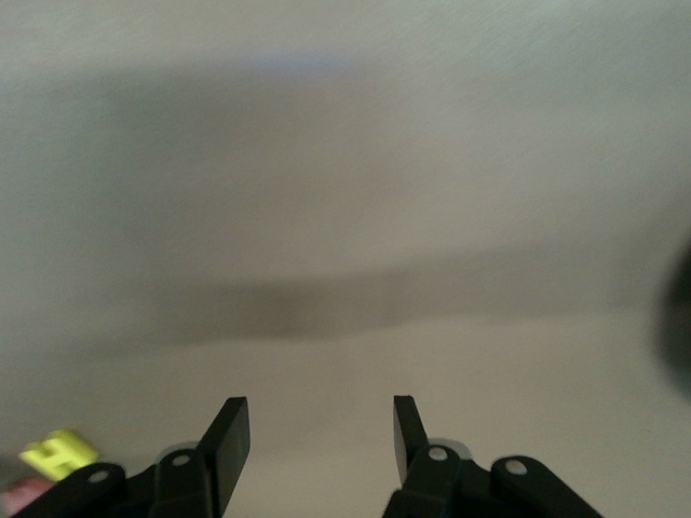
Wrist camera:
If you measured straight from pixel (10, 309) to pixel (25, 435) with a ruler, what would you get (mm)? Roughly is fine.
100
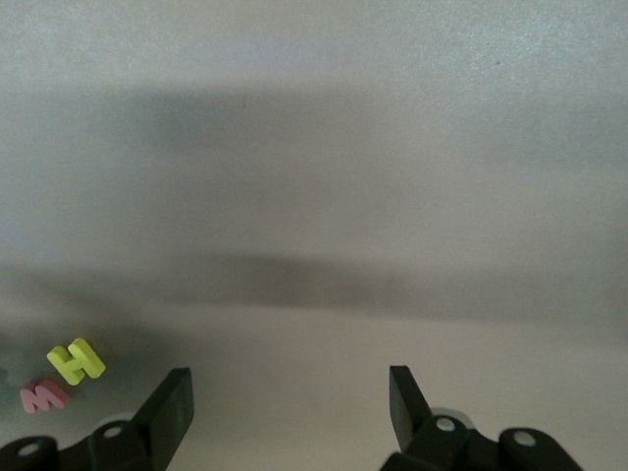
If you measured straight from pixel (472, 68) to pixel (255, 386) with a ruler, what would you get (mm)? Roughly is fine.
240
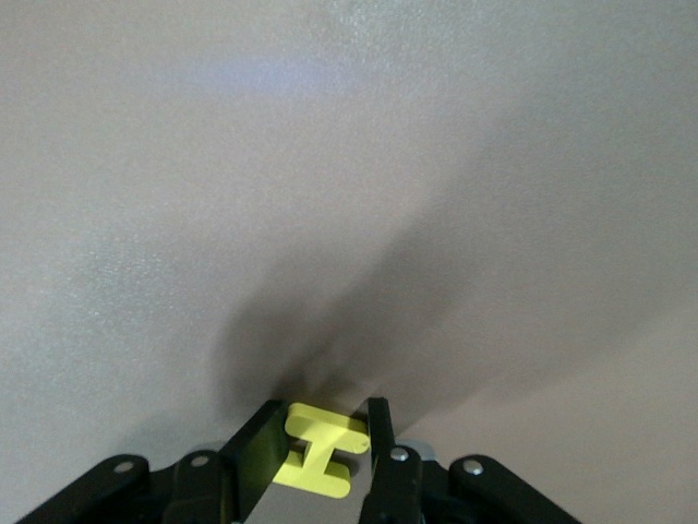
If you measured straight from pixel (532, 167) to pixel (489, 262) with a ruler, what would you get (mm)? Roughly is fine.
34
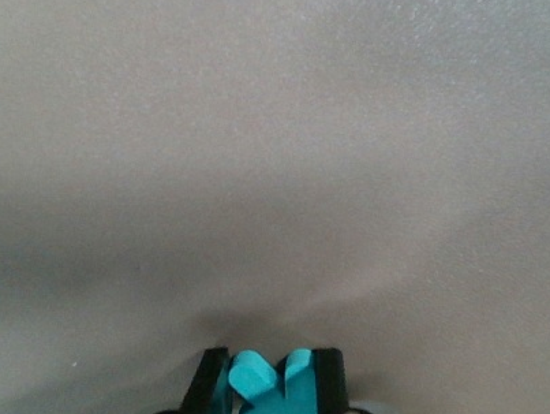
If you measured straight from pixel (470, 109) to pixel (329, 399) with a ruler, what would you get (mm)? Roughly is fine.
83
